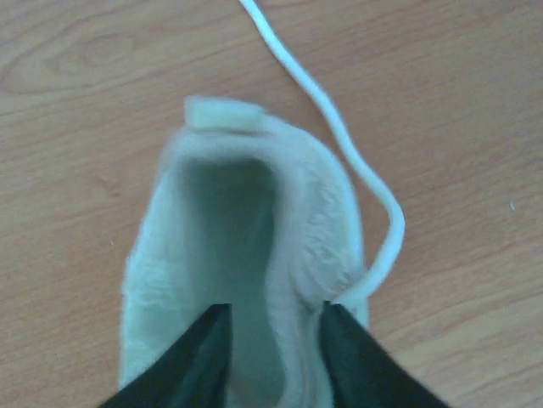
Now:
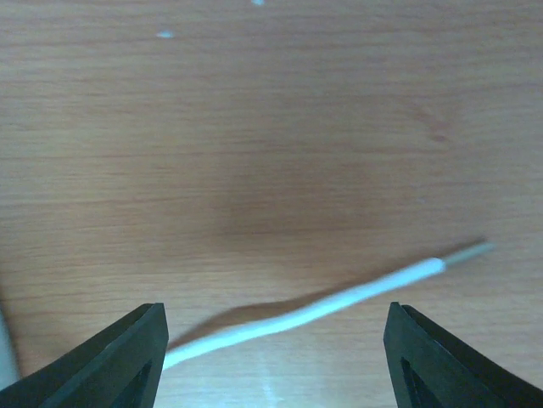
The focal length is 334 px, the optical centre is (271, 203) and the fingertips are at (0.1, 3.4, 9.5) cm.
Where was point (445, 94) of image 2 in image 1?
[114, 164]
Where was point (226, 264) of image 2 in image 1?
out of view
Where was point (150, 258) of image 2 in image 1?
out of view
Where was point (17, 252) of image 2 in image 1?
out of view
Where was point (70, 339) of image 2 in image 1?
out of view
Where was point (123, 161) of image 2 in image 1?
out of view
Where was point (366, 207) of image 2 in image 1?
[73, 258]
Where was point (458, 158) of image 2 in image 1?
[132, 205]
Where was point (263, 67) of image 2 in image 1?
out of view
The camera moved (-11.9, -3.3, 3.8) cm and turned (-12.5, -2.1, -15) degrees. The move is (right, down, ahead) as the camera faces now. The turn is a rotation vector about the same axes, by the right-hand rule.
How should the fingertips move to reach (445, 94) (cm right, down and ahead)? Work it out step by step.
Same point in image 1: (114, 164)
Lens distortion: small
Without the rotation = (114, 164) rotated by (12.5, 2.1, 15) degrees = (145, 48)
Disparity in x = 145 − 445 = -300 px
Pixels from centre = 145 − 271 = -126 px
Depth = (focal length × move right − pixels from centre × move ahead) ÷ disparity = (334 × (-11.9) − (-126) × 3.8) ÷ (-300) = (-3974.6 − (-478.8)) ÷ (-300) = -3495.8 ÷ (-300) = 11.7 cm
Right of the camera = (x − centre x) × depth ÷ focal length = (445 − 271) × 11.7 ÷ 334 = 6.1 cm
Down from the camera = (y − centre y) × depth ÷ focal length = (94 − 203) × 11.7 ÷ 334 = -3.8 cm
Offset = (right, down, depth) − fingertips = (6.1, -3.8, 11.7) − (0.1, 3.4, 9.5) = (6.0, -7.2, 2.2) cm
If I closed now, would that point be between the fingertips? no
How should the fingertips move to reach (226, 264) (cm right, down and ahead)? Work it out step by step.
Same point in image 1: out of view, so can't triangulate
Depth ≈ 12.3 cm
Right of the camera = (x − centre x) × depth ÷ focal length = (226 − 271) × 12.3 ÷ 334 = -1.7 cm
Down from the camera = (y − centre y) × depth ÷ focal length = (264 − 203) × 12.3 ÷ 334 = 2.2 cm
Offset = (right, down, depth) − fingertips = (-1.7, 2.2, 12.3) − (0.1, 3.4, 9.5) = (-1.8, -1.2, 2.8) cm
If I closed now, would that point be between the fingertips? no
